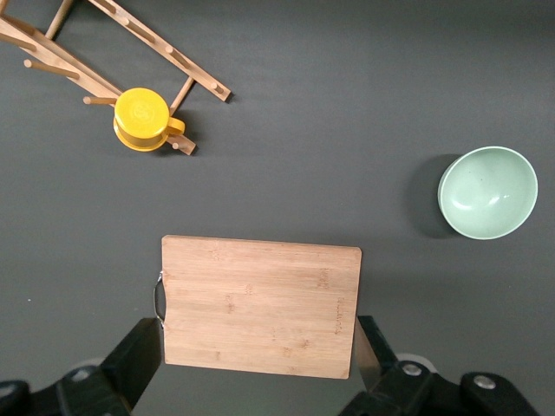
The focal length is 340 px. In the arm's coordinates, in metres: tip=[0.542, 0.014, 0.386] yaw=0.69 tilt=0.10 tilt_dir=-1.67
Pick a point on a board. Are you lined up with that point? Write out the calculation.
Board: pixel (260, 303)
Spot straight below the gripper: (290, 211)
Error right in the image ≈ -0.053 m
Error up in the image ≈ -0.156 m
Image right, in the arm's axes = (cos(yaw), sin(yaw)) = (cos(0.69), sin(0.69)) = (0.771, 0.637)
Image up, in the arm's axes = (-sin(yaw), cos(yaw)) = (-0.637, 0.771)
Move = error right · image right + error up · image up = -0.053 · (0.771, 0.637) + (-0.156) · (-0.637, 0.771) = (0.059, -0.154) m
New position = tip + move = (0.542, 0.014) + (0.059, -0.154) = (0.601, -0.140) m
Length of the move = √(0.059² + (-0.154)²) = 0.165 m
Lined up (within 0.02 m)? 0.165 ≥ 0.02, so no
